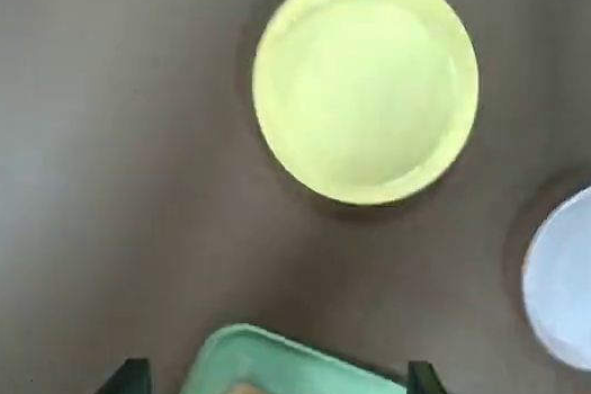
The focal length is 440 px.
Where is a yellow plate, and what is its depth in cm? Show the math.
Position in the image: (366, 68)
Opposite edges: (264, 135), (466, 34)
Size in the image = sqrt((466 - 264)^2 + (135 - 34)^2) = 226 px
Physical size: about 18.6 cm
Depth = focal length * physical size / size in the image = 440 * 18.6 / 226 = 36.2 cm
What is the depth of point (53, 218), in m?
0.35
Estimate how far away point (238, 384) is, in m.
0.39
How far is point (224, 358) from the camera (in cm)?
38.5
